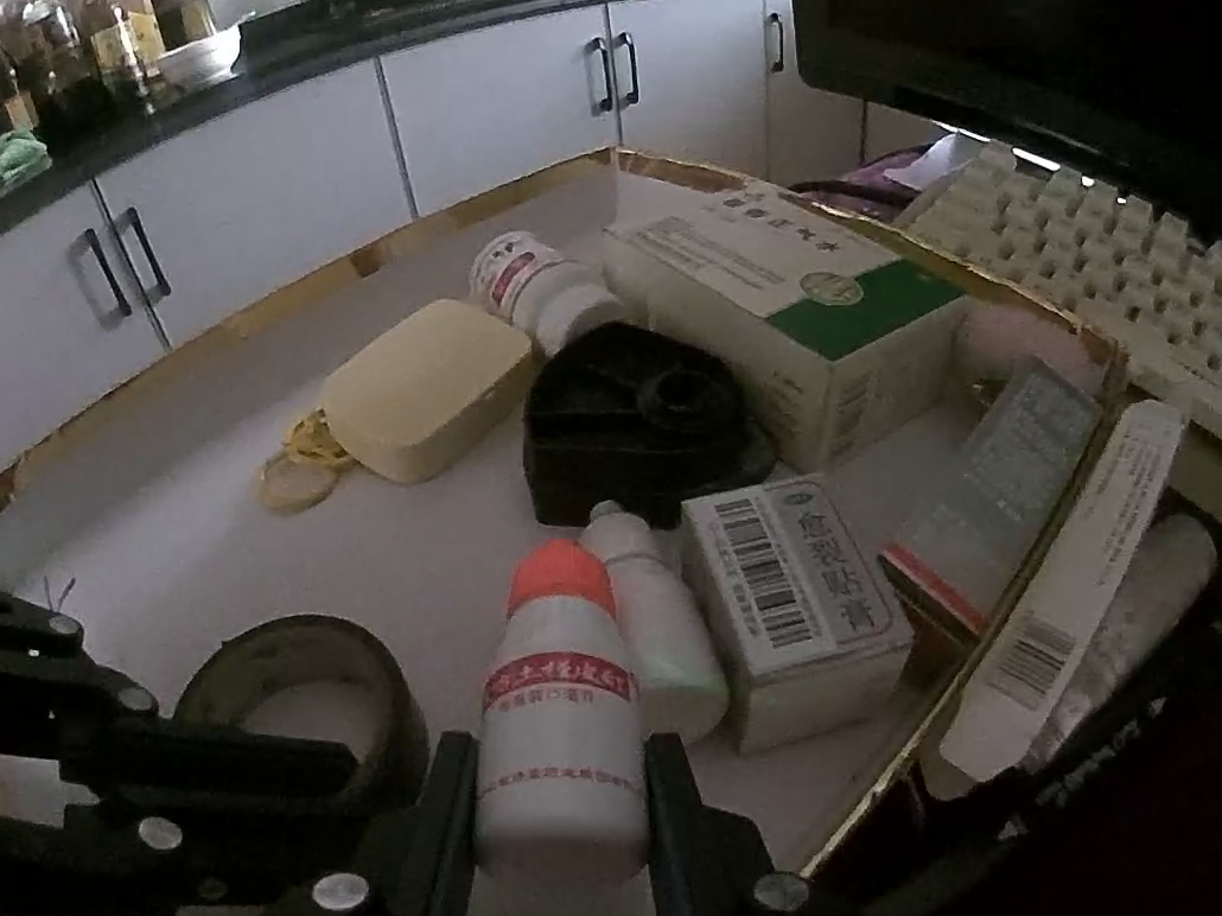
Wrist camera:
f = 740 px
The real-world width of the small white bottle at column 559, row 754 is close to 0.024 metres.
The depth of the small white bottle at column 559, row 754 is 0.102 metres.
